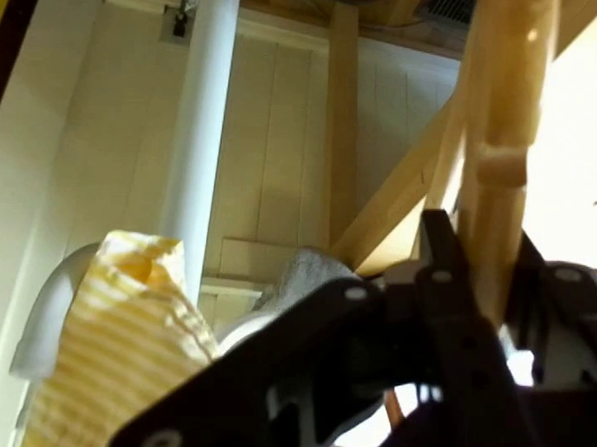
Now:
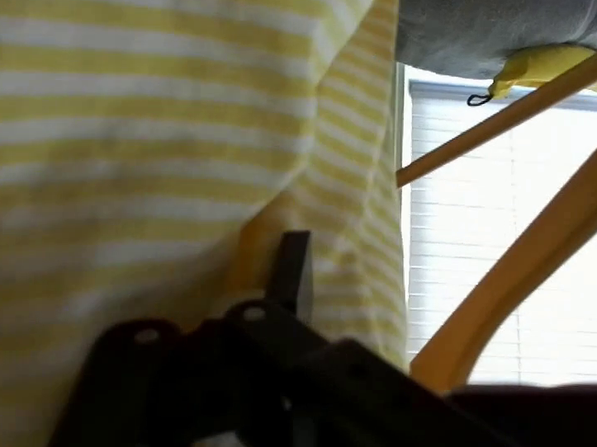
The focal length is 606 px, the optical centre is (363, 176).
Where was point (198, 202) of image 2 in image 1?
out of view
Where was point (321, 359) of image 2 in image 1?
on the gripper
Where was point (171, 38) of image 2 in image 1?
out of view
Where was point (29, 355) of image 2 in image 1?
out of view
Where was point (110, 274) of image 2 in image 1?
out of view
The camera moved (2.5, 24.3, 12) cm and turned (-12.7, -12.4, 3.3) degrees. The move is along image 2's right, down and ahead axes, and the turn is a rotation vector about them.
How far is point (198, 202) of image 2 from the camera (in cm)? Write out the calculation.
In image 1: out of view, so can't triangulate
Depth by eye ≈ 14.0 cm
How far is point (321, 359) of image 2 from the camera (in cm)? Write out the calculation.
In image 1: it moves with the camera, so can't triangulate
Depth by eye ≈ 9.4 cm
